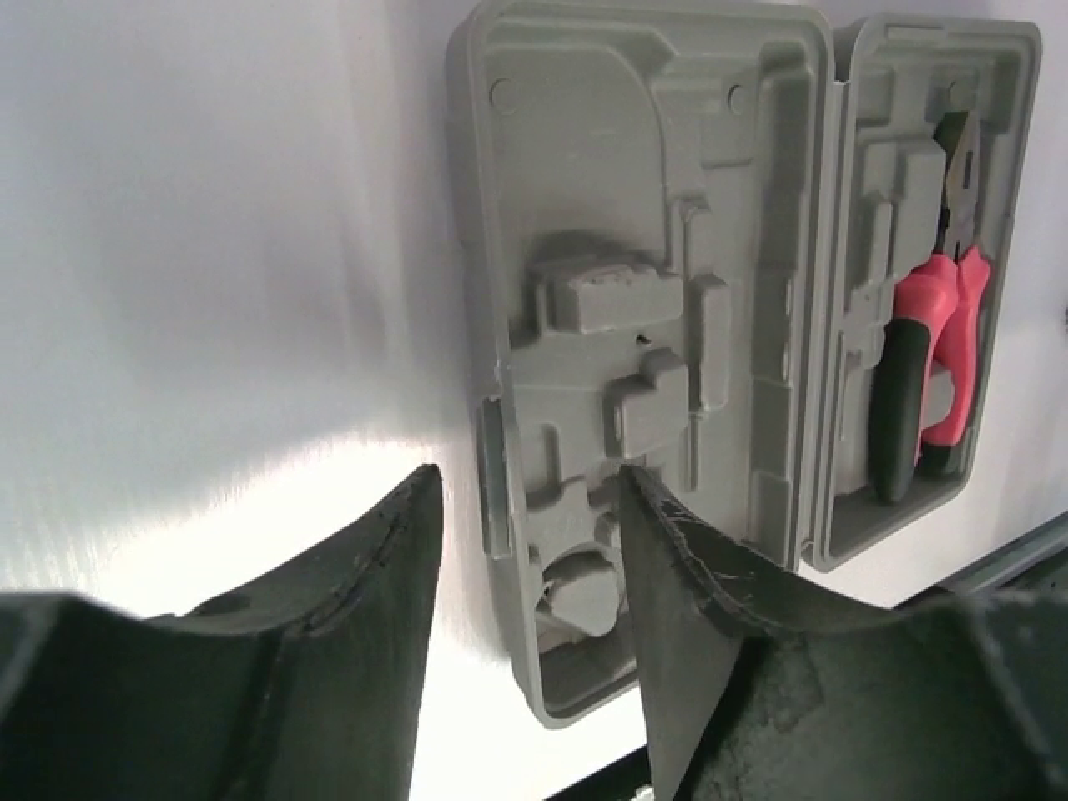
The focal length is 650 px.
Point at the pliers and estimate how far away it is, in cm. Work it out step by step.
Pixel: (931, 329)
Edges: (910, 484), (961, 112)
Size in the image = √((961 − 910)² + (484 − 112)²) = 375 px
Actual size ≈ 15.1 cm
Distance from the camera = focal length × actual size ÷ size in the image = 650 × 15.1 ÷ 375 = 26.2 cm
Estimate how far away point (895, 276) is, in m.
0.243
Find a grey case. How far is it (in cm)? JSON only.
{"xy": [698, 184], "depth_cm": 19.3}
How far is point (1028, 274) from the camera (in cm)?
34.0
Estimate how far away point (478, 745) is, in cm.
21.5
